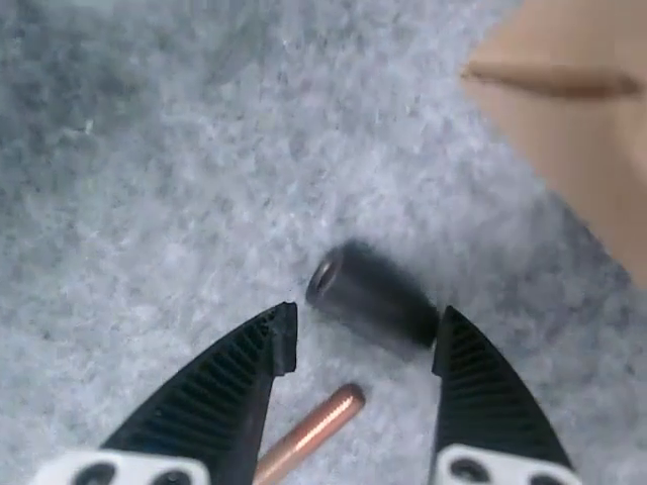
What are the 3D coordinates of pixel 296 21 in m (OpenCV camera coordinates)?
(-0.008, -0.051, 0.106)

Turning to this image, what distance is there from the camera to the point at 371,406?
0.499 feet

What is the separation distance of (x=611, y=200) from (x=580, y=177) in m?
0.012

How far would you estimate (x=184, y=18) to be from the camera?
105 mm

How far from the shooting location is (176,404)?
89 mm

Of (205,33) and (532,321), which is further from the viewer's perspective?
(532,321)

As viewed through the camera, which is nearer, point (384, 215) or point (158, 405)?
point (158, 405)

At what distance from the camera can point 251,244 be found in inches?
5.04

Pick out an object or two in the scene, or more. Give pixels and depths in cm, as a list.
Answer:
- sleeve (372, 299): 11.7 cm
- bolt (312, 431): 14.6 cm

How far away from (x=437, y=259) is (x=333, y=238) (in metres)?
0.030

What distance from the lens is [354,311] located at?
11.8cm

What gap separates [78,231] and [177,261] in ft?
0.090

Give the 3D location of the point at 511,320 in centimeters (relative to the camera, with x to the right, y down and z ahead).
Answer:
(5.4, 2.4, 13.9)

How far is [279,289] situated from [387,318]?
34 millimetres

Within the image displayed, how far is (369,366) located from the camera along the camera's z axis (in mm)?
145

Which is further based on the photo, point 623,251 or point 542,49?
point 623,251

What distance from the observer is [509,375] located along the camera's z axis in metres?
0.100

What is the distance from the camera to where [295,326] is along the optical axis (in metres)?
0.120
